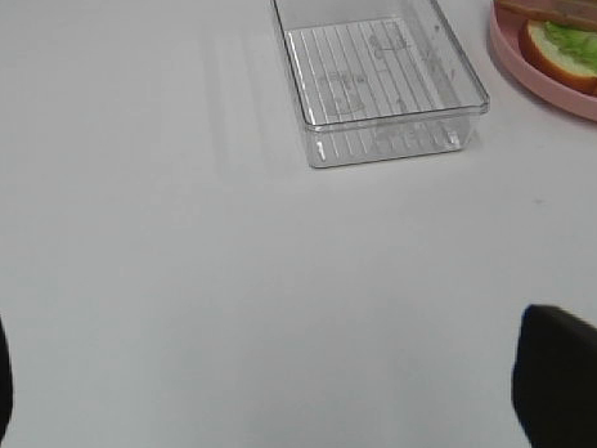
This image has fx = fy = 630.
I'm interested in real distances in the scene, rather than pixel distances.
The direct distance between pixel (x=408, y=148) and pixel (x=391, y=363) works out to 0.17 meters.
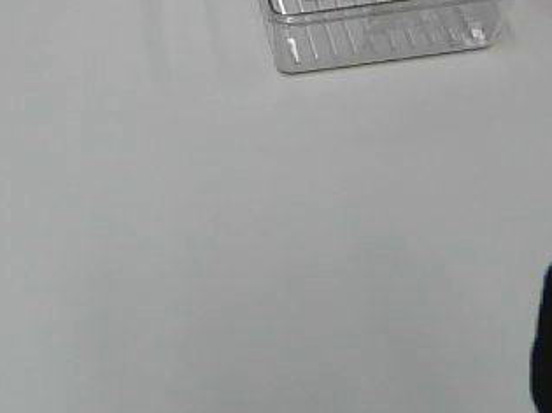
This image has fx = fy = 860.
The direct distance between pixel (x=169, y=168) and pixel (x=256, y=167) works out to 0.04 meters.
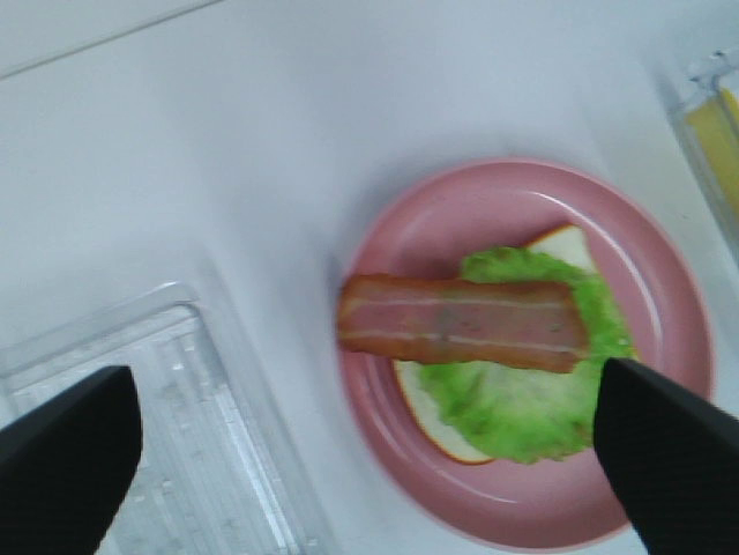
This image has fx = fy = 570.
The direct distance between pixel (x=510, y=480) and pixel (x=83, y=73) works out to 0.34 meters.
